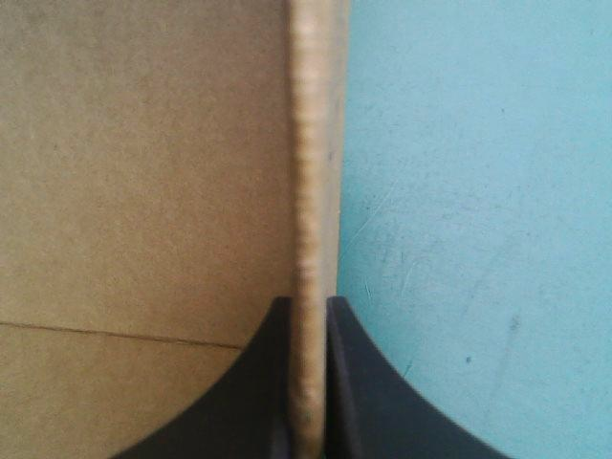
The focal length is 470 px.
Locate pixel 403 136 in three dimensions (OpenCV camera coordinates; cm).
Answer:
(7.1, -5.1, 34.2)

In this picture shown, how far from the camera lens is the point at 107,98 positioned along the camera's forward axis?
0.164 m

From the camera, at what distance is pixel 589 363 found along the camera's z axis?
0.977 feet

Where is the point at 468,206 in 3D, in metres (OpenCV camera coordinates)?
(0.113, -0.001, 0.327)

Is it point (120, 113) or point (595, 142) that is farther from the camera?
point (595, 142)

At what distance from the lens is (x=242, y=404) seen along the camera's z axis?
0.072m

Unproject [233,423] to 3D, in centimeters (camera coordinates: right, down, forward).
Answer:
(-1.0, 3.0, 6.7)

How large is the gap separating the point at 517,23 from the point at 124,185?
1.024 ft

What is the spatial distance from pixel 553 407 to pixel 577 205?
13.1cm

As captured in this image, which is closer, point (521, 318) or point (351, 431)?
point (351, 431)

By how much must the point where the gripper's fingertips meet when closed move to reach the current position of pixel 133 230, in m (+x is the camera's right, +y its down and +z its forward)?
(-0.064, -0.024, 0.051)

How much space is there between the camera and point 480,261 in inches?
12.52

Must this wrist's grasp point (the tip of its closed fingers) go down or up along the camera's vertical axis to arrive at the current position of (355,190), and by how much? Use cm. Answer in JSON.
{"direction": "up", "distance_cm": 4.4}

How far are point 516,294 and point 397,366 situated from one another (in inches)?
3.60

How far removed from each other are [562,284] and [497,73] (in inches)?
6.05

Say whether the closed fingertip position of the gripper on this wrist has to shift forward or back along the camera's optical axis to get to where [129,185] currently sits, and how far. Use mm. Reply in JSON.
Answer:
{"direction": "forward", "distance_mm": 48}

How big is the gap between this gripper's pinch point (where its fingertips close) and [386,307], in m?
0.206

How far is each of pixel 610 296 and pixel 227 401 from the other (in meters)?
0.311

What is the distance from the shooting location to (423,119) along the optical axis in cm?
34.3

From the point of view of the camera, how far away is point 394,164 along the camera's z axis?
1.109 feet

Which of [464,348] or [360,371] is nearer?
[360,371]

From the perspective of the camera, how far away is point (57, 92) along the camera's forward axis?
6.53 inches

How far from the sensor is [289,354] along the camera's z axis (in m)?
0.090

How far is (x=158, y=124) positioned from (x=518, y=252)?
0.831ft

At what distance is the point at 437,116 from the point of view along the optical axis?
34.2 centimetres

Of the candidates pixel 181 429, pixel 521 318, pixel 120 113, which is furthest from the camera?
pixel 521 318

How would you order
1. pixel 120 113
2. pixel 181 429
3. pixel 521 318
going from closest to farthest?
pixel 181 429, pixel 120 113, pixel 521 318
